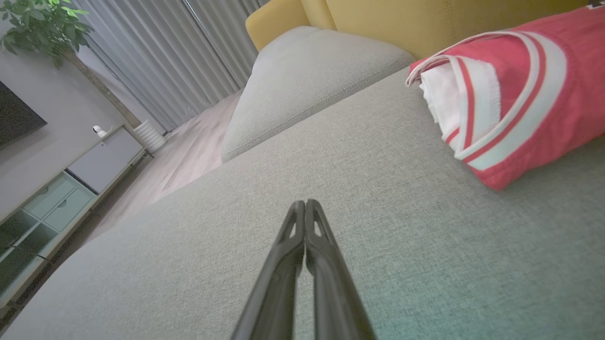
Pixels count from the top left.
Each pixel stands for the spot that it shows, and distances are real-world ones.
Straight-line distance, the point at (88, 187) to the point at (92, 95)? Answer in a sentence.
The vector from the point at (88, 187) to the point at (92, 95) has a length of 1456 millimeters.
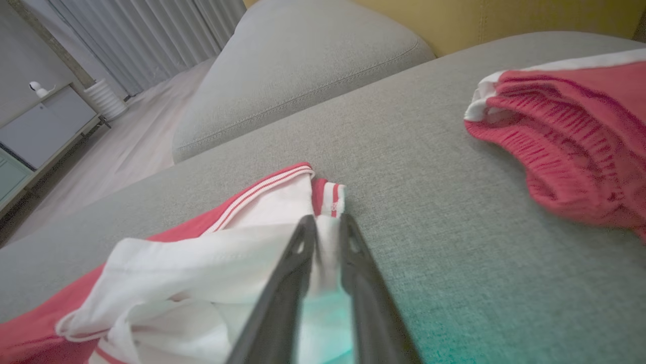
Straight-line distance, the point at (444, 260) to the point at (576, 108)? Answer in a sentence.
The vector from the point at (444, 260) to the point at (576, 108) has a length of 88 millimeters.
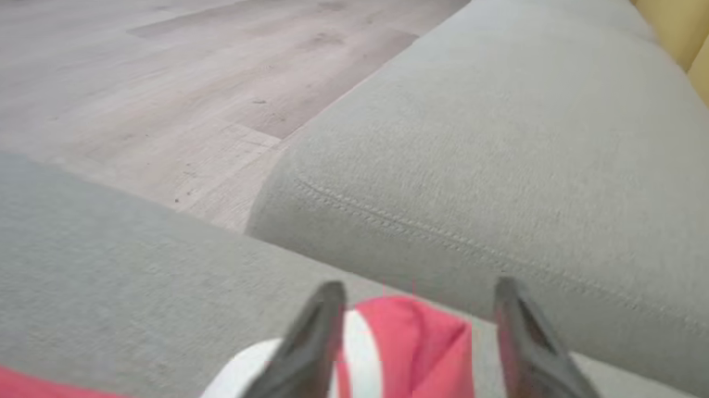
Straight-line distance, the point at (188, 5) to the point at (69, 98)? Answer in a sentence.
The vector from the point at (188, 5) to the point at (69, 98) has a length of 891 millimeters.
